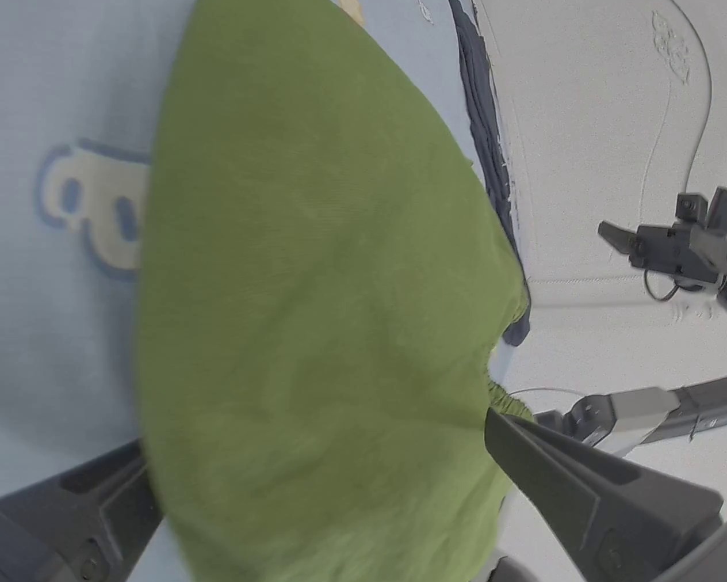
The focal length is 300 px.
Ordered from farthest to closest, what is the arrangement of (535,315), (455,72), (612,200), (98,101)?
(535,315) > (612,200) > (455,72) > (98,101)

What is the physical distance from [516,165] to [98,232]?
917mm

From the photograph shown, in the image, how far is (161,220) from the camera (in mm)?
68

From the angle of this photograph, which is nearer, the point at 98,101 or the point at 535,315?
the point at 98,101

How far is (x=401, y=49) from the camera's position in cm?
21.9

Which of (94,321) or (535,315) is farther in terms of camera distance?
(535,315)

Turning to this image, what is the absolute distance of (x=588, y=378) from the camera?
0.714 meters

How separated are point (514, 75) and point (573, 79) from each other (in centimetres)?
17.2

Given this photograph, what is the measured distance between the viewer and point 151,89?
0.067m

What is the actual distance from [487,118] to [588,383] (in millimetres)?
747

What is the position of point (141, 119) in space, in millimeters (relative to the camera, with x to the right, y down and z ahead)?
(-66, -50, 66)

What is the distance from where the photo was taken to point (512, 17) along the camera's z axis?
640mm

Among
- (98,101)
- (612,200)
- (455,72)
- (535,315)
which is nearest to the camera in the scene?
(98,101)

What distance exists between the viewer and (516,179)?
29.80 inches

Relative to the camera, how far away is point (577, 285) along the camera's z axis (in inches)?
27.86

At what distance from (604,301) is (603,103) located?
1.729 feet

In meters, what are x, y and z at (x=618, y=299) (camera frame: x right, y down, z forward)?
(0.673, 0.031, 0.650)

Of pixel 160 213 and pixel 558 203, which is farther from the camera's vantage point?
pixel 558 203

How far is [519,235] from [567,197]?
0.170m

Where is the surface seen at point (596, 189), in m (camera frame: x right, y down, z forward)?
(0.615, -0.256, 0.638)

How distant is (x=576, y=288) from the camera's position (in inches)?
27.99

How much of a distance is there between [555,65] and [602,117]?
20.0 centimetres

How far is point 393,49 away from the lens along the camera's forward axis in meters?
0.204
